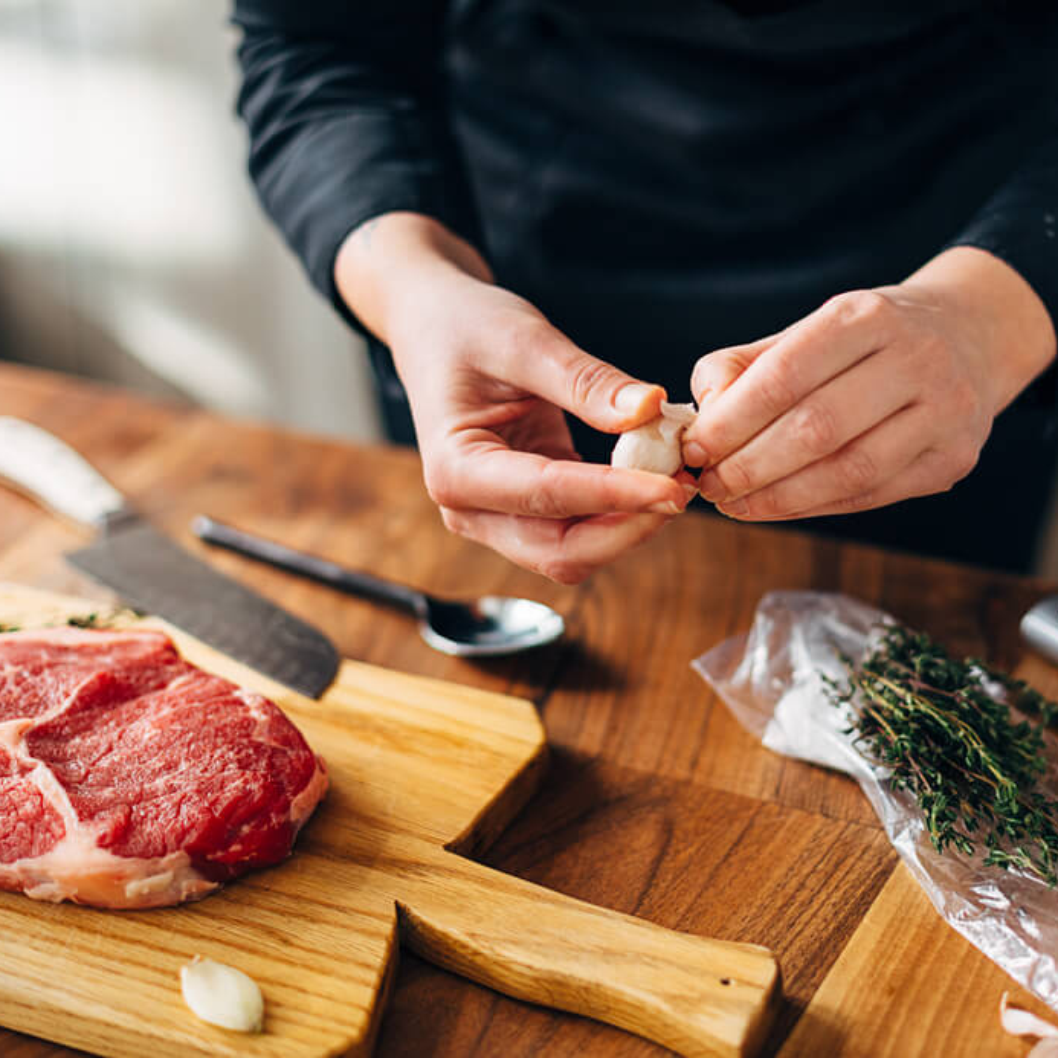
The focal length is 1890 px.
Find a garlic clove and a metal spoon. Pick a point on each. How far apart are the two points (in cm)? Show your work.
Garlic clove: pixel (655, 441), depth ≈ 65.4 cm
Metal spoon: pixel (432, 612), depth ≈ 77.0 cm
Gap in the image plane ≈ 11.0 cm
Depth gap = 77.0 − 65.4 = 11.6 cm
Distance = √(gap in the image plane² + depth gap²) = √(11.0² + 11.6²) = 16.0 cm
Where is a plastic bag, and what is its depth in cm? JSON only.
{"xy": [982, 903], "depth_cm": 63.6}
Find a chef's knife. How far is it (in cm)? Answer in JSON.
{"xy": [150, 556], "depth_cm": 79.3}
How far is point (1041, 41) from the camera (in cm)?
83.2
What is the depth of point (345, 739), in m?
0.700
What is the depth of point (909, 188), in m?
0.851
